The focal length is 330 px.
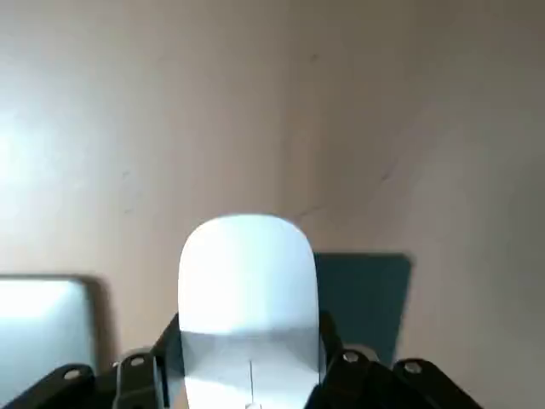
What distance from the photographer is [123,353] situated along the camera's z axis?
0.28 meters

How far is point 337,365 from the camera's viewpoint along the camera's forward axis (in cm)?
10.0

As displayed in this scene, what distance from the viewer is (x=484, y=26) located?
228 millimetres

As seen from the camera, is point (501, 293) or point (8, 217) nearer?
point (8, 217)

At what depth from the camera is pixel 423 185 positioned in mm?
258

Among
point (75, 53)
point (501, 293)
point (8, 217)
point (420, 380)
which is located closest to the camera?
point (420, 380)

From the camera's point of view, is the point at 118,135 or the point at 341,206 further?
the point at 341,206

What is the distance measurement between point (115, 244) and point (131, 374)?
17.2cm

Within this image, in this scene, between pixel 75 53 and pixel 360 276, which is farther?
pixel 360 276

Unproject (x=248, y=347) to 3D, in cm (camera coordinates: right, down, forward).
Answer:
(-1.0, 5.8, 13.4)

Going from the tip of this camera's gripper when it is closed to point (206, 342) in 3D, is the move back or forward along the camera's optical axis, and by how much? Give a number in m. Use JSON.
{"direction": "back", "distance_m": 0.022}

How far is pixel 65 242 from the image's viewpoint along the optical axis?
0.24 meters

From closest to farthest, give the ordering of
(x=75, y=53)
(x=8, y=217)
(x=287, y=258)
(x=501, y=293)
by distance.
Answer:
(x=287, y=258) → (x=75, y=53) → (x=8, y=217) → (x=501, y=293)

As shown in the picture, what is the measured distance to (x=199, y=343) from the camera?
5.27 inches

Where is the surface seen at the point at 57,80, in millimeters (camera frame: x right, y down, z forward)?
(-141, -82, 213)

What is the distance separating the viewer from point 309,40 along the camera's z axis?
220mm

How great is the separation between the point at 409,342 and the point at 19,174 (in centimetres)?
34.3

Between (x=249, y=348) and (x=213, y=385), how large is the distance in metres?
0.02

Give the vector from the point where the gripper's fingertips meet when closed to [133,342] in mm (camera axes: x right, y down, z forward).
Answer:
(-109, 60, 119)

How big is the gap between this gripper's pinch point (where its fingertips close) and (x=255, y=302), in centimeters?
2.7

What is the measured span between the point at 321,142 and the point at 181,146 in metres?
0.10

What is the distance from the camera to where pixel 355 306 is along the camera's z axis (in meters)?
0.28

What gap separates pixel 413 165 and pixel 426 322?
146 mm

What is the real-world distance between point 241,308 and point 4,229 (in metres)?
0.21

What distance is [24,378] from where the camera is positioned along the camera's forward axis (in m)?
0.26

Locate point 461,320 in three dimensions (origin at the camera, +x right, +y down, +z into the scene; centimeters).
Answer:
(17.1, 10.5, 29.9)

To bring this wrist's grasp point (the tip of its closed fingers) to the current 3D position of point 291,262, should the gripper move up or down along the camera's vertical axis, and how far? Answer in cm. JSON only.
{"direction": "up", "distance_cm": 3.2}
